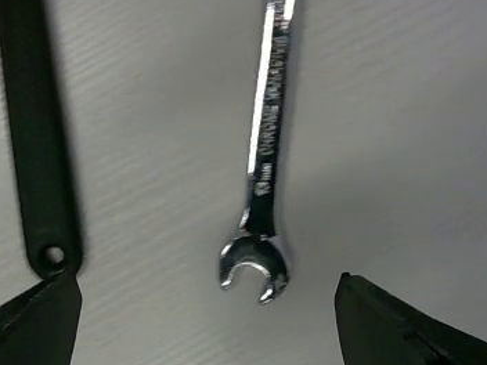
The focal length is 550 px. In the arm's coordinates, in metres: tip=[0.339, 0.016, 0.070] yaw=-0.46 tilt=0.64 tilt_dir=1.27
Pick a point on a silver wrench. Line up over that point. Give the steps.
Silver wrench: pixel (269, 103)
Where the gripper would land: (226, 227)
Gap right in the picture ≈ 0.015 m
Gap up in the picture ≈ 0.048 m
Picture right, in the arm's axes = (cos(yaw), sin(yaw)) = (cos(-0.46), sin(-0.46)) = (0.896, -0.444)
Picture up, in the arm's axes = (-sin(yaw), cos(yaw)) = (0.444, 0.896)
Move = gap right × picture right + gap up × picture up = 0.015 × (0.896, -0.444) + 0.048 × (0.444, 0.896) = (0.035, 0.036) m
Goal = tip + move = (0.339, 0.016) + (0.035, 0.036) = (0.374, 0.052) m
Distance to move = √(0.035² + 0.036²) = 0.050 m
Lined up before moving (within 0.02 m)? 0.050 ≥ 0.02, so no
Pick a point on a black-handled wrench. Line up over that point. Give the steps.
Black-handled wrench: pixel (32, 89)
Where the gripper would land: (226, 227)
Gap right in the picture ≈ -0.071 m
Gap up in the picture ≈ 0.054 m
Picture right, in the arm's axes = (cos(yaw), sin(yaw)) = (cos(-0.46), sin(-0.46)) = (0.896, -0.444)
Picture up, in the arm's axes = (-sin(yaw), cos(yaw)) = (0.444, 0.896)
Move = gap right × picture right + gap up × picture up = -0.071 × (0.896, -0.444) + 0.054 × (0.444, 0.896) = (-0.040, 0.080) m
Goal = tip + move = (0.339, 0.016) + (-0.040, 0.080) = (0.299, 0.096) m
Distance to move = √((-0.040)² + 0.080²) = 0.089 m
Lined up before moving (within 0.02 m)? 0.089 ≥ 0.02, so no
